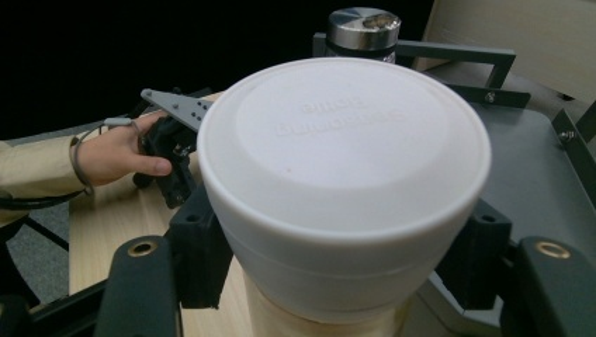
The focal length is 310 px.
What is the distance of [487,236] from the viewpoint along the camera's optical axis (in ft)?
0.225

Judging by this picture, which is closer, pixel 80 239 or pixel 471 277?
pixel 471 277

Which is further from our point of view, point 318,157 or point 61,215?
point 61,215

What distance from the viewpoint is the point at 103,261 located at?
0.329 metres

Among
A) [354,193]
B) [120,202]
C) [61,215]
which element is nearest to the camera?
[354,193]

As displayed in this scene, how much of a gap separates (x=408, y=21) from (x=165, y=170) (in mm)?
1269

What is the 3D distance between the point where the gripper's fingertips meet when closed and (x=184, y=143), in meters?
0.262

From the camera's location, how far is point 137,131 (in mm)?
344

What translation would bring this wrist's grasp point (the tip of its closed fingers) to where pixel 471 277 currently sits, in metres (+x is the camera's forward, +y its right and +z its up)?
(-0.042, 0.032, -0.019)

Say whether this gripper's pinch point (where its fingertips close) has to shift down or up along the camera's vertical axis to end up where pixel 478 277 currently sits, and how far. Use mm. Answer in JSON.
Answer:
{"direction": "down", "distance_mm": 19}

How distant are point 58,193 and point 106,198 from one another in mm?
70

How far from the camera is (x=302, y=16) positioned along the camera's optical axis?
113.7 centimetres

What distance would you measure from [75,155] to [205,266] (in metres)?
0.328

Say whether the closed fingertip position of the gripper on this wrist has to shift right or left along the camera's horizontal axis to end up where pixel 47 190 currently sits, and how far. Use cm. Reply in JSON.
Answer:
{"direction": "left", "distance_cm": 27.1}

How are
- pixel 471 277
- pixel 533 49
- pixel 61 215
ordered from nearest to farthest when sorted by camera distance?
pixel 471 277 < pixel 61 215 < pixel 533 49

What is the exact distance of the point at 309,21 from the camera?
1163 mm

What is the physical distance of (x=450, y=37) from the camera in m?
1.690

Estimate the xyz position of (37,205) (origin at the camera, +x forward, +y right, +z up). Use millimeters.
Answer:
(324, -278, -40)

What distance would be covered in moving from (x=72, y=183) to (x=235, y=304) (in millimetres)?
214

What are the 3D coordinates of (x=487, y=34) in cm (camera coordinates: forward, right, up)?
(151.8, 94.9, 67.1)

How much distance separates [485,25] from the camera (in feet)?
4.935

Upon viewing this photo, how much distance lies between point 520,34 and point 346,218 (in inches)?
71.02

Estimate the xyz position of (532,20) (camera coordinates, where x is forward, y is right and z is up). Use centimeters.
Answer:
(133.8, 103.4, 65.3)

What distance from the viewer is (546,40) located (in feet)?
4.350

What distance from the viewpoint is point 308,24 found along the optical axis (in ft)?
3.835

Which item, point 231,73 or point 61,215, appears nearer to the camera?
point 61,215

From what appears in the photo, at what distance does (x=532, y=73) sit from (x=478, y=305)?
5.852ft
